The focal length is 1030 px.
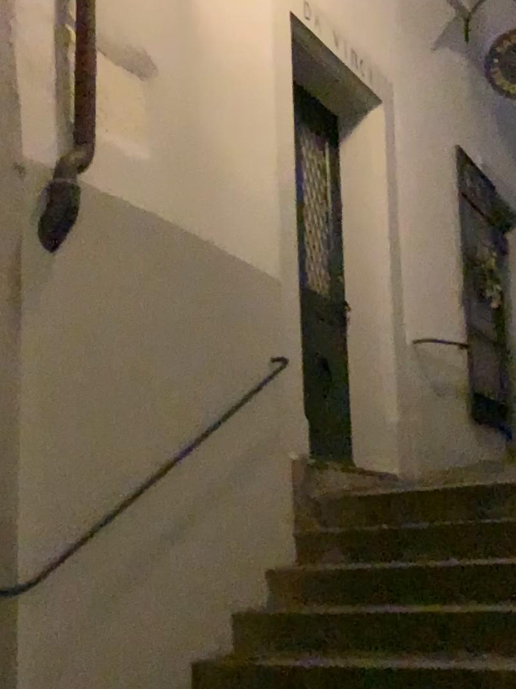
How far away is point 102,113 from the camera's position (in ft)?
13.0

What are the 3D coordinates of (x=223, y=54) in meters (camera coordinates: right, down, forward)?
(-0.16, -1.33, 4.89)

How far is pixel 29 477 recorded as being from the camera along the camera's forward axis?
134 inches

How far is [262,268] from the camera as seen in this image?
16.2 feet

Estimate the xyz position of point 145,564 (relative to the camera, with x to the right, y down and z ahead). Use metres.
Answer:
(-0.41, 0.81, 3.78)

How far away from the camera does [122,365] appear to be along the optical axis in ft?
12.6

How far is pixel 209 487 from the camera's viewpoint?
167 inches

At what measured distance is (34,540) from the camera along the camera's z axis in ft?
11.0

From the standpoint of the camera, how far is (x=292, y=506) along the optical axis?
490 centimetres

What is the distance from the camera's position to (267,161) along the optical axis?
16.7 ft

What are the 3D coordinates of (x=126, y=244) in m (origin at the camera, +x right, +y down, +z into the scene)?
(-0.50, -0.38, 3.96)

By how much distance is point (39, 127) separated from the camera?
146 inches
